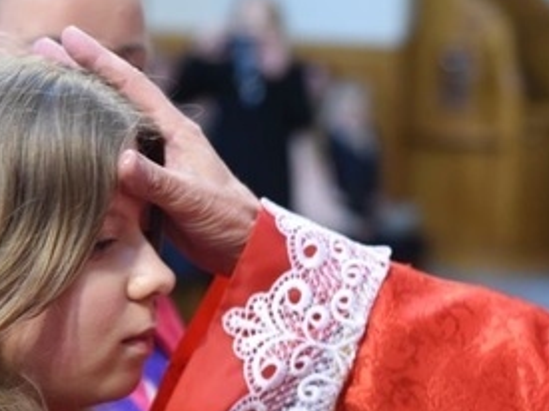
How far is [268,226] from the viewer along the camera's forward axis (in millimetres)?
1540

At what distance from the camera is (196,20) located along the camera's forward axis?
11032 millimetres

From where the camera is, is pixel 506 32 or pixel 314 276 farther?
pixel 506 32

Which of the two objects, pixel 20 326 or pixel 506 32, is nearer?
pixel 20 326

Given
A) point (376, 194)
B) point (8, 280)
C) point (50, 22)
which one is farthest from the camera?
point (376, 194)

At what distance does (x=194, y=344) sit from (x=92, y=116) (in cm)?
27

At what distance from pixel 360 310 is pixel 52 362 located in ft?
0.99

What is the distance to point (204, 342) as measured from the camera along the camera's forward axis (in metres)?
1.56

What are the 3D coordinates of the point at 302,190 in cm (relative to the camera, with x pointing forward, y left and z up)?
(846, -15, 8)

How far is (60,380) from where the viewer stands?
4.61 ft

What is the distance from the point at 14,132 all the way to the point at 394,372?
415 mm

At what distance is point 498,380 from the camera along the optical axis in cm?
152

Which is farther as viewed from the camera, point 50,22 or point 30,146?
point 50,22

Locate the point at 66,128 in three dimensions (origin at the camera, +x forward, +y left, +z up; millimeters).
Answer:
(1402, 175, 65)

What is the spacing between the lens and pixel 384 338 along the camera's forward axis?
1527 millimetres

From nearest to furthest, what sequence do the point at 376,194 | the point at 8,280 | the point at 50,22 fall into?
the point at 8,280, the point at 50,22, the point at 376,194

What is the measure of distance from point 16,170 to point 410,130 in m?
9.34

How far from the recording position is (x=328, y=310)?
1.53 metres

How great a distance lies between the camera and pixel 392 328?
5.01 ft

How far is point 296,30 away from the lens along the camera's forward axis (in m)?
10.8

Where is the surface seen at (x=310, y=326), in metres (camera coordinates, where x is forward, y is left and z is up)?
(1.52, -0.03, -0.11)

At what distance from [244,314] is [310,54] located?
30.0 feet

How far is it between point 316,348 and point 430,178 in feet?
29.8
